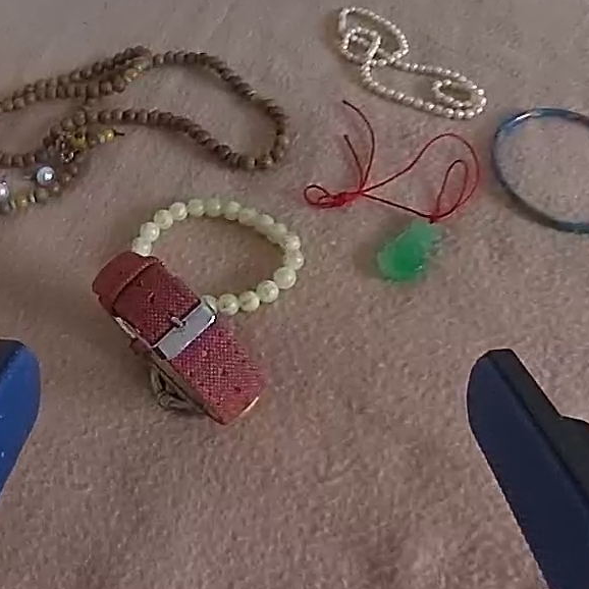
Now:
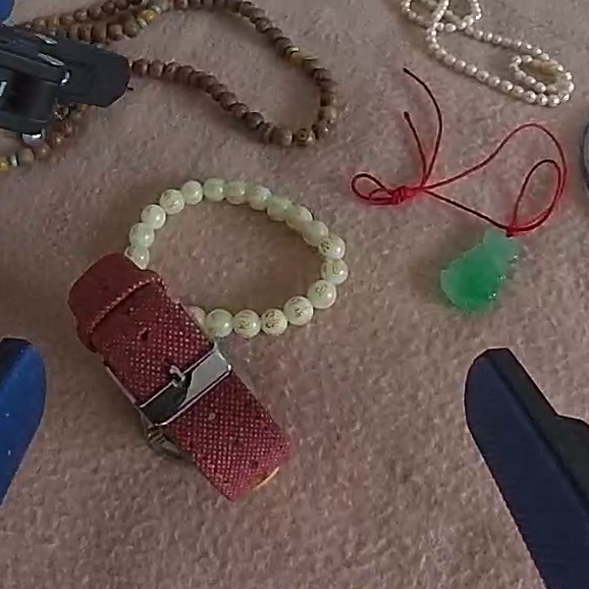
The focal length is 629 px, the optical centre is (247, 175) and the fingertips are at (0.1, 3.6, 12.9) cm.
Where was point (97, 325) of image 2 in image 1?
[117, 297]
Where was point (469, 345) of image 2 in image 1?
[405, 309]
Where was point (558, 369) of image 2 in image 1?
[478, 320]
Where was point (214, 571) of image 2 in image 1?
[217, 494]
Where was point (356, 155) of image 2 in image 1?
[306, 171]
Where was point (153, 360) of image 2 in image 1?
[159, 314]
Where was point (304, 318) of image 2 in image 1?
[272, 296]
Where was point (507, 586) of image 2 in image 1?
[452, 491]
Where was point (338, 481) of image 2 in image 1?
[308, 417]
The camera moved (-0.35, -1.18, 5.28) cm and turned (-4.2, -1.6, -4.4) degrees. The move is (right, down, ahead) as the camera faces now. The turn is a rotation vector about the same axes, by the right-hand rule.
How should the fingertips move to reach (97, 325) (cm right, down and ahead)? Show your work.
In image 1: (117, 297)
Lens distortion: small
Without the rotation = (117, 297) rotated by (4.2, 1.6, 4.4) degrees = (129, 240)
Disparity in y = 240 − 325 = -85 px
Pixels from centre = 240 − 175 = 65 px
Depth = (focal length × move down − pixels from centre × move ahead) ÷ disparity = (629 × (-1.18) − 65 × 5.28) ÷ (-85) = (-742.22 − 343.2) ÷ (-85) = -1085.42 ÷ (-85) = 12.8 cm
Right of the camera ≈ -3.2 cm
Down from the camera ≈ 3.2 cm
Offset = (right, down, depth) − fingertips = (-3.2, 3.2, 12.8) − (0.1, 3.6, 12.9) = (-3.3, -0.4, -0.1) cm
Between the fingers? maybe
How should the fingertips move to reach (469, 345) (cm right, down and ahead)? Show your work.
In image 1: (405, 309)
Lens distortion: too large to triangulate
Estimated depth ≈ 16.0 cm
Right of the camera ≈ 6.1 cm
Down from the camera ≈ 4.7 cm
Offset = (right, down, depth) − fingertips = (6.1, 4.7, 16.0) − (0.1, 3.6, 12.9) = (6.0, 1.1, 3.1) cm
Between the fingers? no
